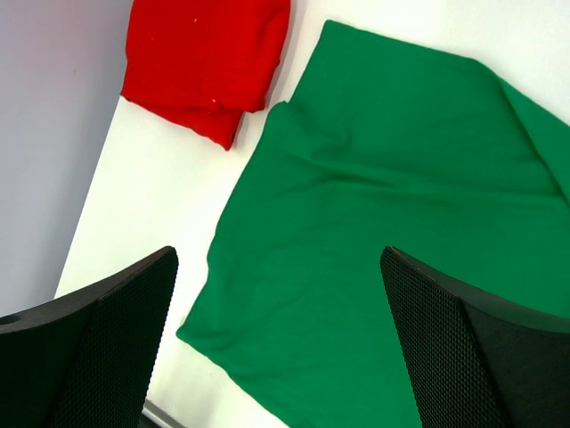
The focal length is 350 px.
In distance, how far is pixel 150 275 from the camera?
0.12 metres

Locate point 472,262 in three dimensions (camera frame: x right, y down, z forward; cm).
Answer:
(18.3, 4.6, 34.0)

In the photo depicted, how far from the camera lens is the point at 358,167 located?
384 mm

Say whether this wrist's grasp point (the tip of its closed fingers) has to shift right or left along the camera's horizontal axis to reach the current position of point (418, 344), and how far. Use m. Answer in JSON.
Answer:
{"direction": "right", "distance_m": 0.047}

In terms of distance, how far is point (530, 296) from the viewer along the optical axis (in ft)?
1.05

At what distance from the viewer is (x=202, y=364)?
1.462 feet

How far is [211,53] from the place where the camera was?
41.5 centimetres

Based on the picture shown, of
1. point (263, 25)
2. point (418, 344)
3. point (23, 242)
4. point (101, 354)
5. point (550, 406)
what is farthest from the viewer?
point (23, 242)

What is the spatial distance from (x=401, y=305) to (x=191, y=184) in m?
0.38

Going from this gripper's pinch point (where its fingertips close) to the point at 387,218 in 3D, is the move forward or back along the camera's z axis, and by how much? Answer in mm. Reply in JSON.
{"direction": "forward", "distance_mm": 223}

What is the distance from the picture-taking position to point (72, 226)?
1.832ft

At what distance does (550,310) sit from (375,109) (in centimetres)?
25.7

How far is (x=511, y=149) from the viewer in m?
0.33

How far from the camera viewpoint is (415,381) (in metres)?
0.12

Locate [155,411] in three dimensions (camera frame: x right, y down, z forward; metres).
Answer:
(-0.176, 0.264, 0.468)

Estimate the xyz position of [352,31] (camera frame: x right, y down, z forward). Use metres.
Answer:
(0.075, -0.209, 0.393)

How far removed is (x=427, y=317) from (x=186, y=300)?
0.40 m

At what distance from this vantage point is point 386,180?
1.226 feet

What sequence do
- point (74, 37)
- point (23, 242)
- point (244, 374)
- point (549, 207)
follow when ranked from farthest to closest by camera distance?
point (23, 242), point (74, 37), point (244, 374), point (549, 207)

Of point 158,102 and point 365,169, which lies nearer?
point 365,169

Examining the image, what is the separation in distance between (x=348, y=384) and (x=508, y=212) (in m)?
0.24

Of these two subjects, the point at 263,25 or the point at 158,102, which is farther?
the point at 158,102

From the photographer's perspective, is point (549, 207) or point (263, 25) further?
point (263, 25)

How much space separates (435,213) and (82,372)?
342 millimetres

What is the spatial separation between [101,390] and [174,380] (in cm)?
42.0

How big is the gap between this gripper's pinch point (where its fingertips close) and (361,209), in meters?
0.25

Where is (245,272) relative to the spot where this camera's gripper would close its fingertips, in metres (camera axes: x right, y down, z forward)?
(-0.046, 0.050, 0.278)
